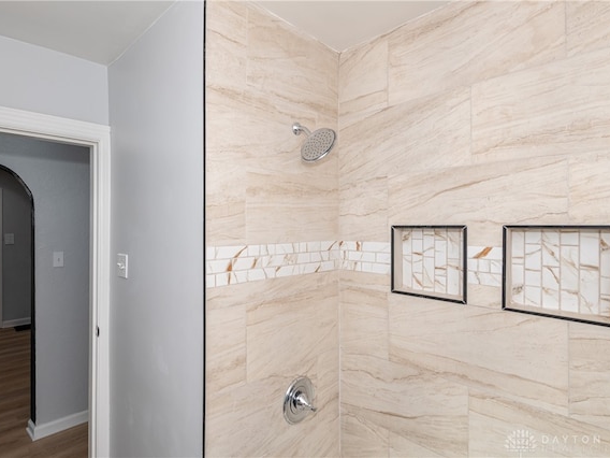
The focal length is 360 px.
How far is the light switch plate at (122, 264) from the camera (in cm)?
171.8
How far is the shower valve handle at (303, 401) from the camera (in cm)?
156.2
